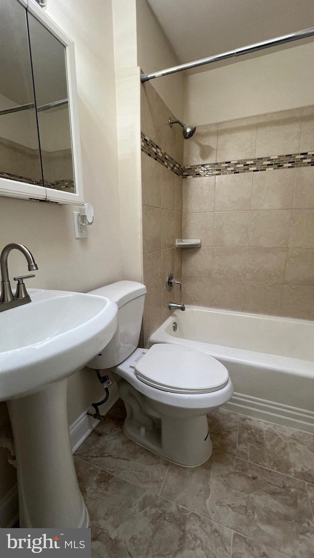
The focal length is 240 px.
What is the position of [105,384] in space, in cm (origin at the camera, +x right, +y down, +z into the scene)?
(-26, 52, 117)

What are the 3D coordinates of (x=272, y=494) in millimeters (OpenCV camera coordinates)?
(481, 895, 991)

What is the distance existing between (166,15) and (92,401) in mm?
2248

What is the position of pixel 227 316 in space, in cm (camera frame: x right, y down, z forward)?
(59, 31, 201)

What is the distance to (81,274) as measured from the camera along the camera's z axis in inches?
45.9

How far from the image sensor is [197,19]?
4.59 ft

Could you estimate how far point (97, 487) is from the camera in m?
1.03

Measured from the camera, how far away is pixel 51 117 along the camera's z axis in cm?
89

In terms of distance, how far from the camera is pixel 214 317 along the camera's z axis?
204cm

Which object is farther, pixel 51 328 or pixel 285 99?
pixel 285 99

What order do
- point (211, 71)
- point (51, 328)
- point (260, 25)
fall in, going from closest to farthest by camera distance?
point (51, 328)
point (260, 25)
point (211, 71)

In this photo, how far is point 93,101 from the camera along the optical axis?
3.83 feet

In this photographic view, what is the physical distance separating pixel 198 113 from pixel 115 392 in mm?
2147

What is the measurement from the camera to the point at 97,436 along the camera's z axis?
1275mm

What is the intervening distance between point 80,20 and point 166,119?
2.26 ft

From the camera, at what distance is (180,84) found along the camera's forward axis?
180 cm

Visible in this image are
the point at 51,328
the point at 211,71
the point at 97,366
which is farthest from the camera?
the point at 211,71

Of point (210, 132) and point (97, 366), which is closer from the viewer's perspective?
point (97, 366)

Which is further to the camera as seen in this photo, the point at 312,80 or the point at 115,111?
the point at 312,80

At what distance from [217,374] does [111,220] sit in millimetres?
975

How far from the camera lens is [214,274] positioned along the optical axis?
204 centimetres

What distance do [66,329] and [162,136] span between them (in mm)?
1408

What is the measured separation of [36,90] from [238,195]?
4.84 ft
